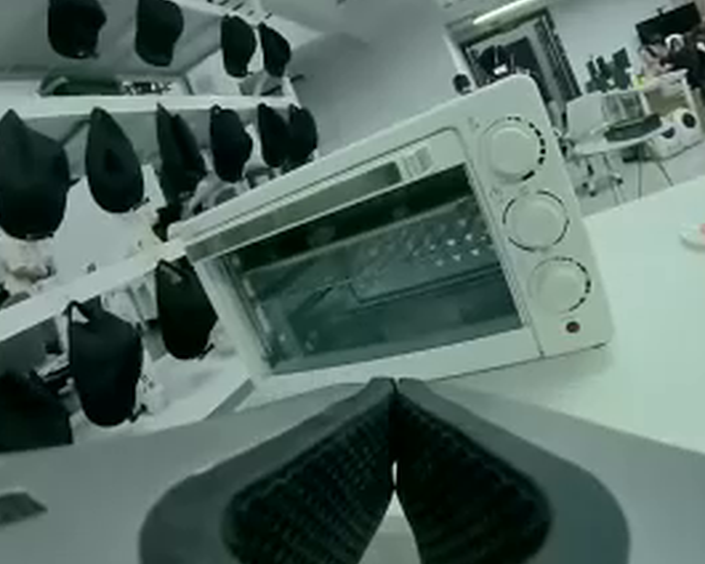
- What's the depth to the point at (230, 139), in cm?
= 123
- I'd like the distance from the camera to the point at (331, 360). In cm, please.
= 49
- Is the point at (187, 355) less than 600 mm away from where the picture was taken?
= No.
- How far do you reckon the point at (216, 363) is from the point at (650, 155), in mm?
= 4110
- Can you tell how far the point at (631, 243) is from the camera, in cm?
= 51
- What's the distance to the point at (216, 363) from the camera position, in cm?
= 125
